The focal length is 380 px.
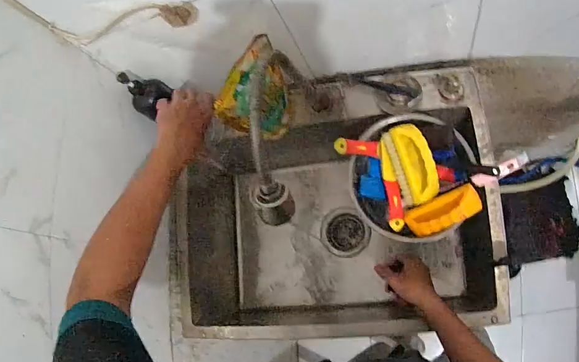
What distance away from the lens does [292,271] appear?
85.8 cm

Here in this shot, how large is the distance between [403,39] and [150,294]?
2.062 ft

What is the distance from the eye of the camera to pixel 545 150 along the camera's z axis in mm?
1051

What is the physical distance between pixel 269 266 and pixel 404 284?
40.9 cm

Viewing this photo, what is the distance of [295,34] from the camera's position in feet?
1.868

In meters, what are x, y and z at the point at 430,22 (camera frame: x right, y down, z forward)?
(0.216, -0.253, 0.531)

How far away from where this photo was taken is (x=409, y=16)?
521 millimetres

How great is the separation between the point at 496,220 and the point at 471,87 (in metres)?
0.240

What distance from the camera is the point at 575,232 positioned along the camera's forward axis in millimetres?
1088

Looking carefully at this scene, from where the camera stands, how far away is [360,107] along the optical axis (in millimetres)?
660

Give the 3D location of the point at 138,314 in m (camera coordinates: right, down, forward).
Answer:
(-0.273, 0.232, 0.613)

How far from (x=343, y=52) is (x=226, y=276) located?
0.516m

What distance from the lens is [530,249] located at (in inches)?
44.55

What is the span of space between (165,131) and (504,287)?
570 mm

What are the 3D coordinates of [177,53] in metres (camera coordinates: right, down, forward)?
(-0.183, -0.214, 0.585)

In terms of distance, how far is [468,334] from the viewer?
1.436 ft

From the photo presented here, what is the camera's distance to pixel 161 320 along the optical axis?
65.2cm
